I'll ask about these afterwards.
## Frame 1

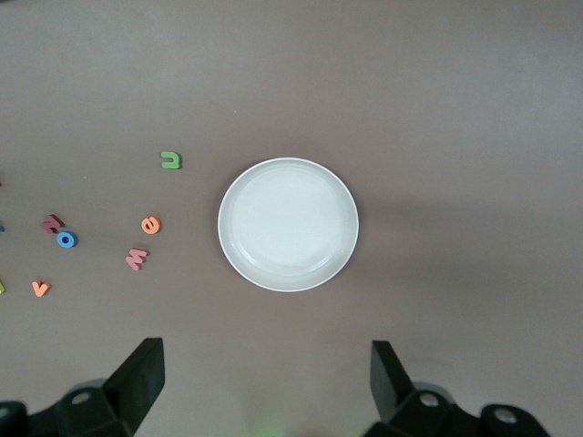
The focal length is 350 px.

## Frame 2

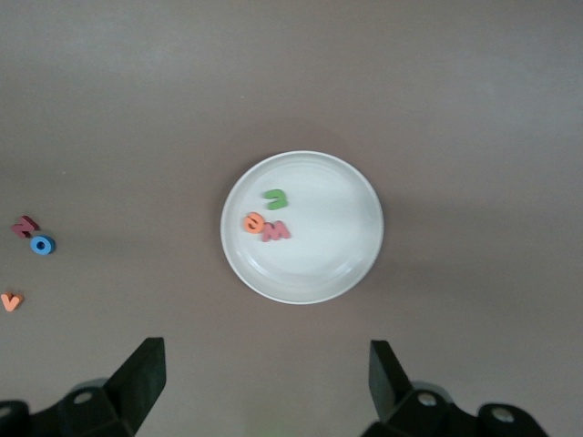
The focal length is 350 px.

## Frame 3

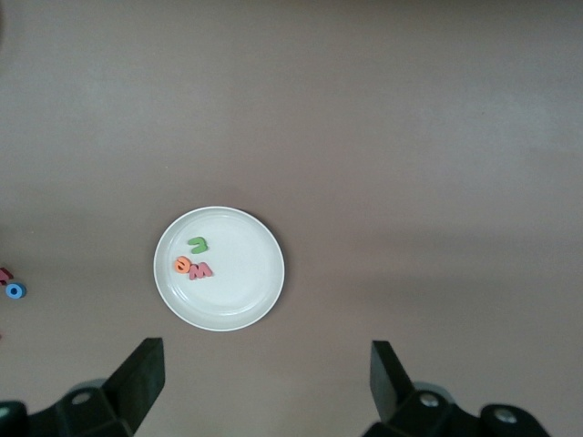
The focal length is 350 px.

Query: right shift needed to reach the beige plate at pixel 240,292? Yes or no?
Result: No.
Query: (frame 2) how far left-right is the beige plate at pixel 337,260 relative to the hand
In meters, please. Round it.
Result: Right 0.07 m.
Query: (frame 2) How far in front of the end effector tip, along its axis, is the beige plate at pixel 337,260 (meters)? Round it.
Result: 0.30 m.
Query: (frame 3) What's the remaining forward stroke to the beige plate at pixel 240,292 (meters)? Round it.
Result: 0.39 m.
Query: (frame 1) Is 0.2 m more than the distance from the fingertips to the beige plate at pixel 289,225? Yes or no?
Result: No.
